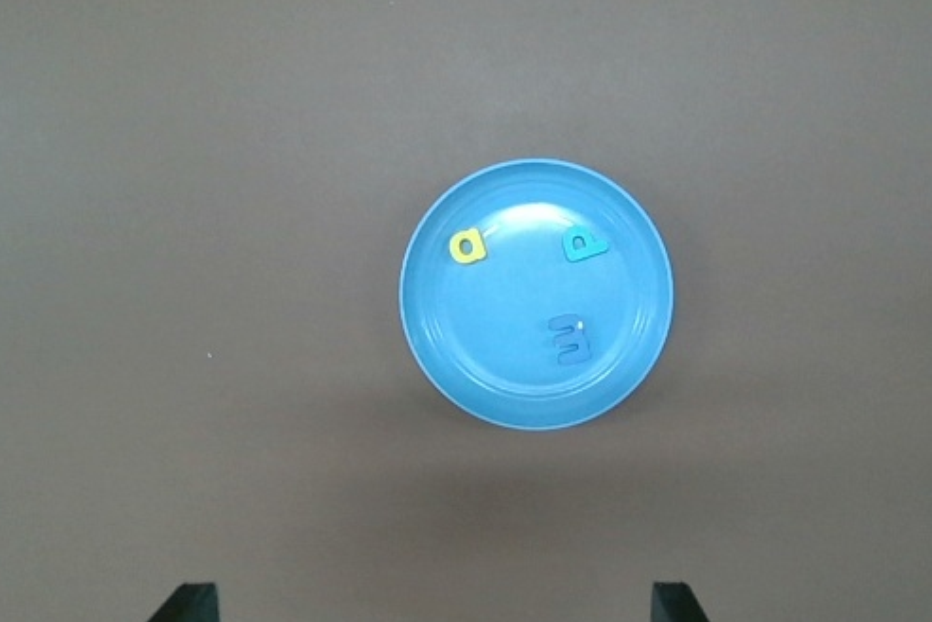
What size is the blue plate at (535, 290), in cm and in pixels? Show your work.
Real size ~ 19.6 cm
Opposite edges: (401, 293), (672, 293)
Apparent size = 672 - 401 = 271 px
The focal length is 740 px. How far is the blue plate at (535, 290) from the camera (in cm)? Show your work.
Depth = focal length * real size / apparent size = 740 * 19.6 / 271 = 53.5 cm
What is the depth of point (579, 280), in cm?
54.5
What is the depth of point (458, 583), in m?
0.59
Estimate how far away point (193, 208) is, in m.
0.56
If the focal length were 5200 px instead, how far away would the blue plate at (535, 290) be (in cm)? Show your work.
Depth = focal length * real size / apparent size = 5200 * 19.6 / 271 = 376.1 cm
